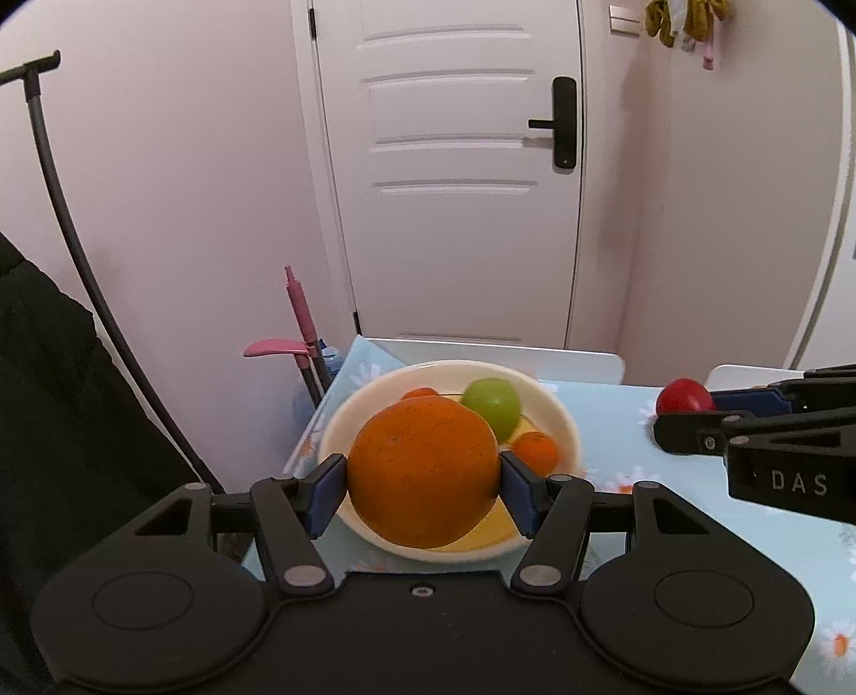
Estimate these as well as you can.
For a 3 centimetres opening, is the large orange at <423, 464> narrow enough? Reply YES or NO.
NO
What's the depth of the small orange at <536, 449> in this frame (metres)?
0.282 metres
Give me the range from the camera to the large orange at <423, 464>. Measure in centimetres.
12.5 centimetres
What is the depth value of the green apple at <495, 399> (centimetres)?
30.9 centimetres
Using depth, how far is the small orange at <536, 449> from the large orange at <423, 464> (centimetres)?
18.0 centimetres
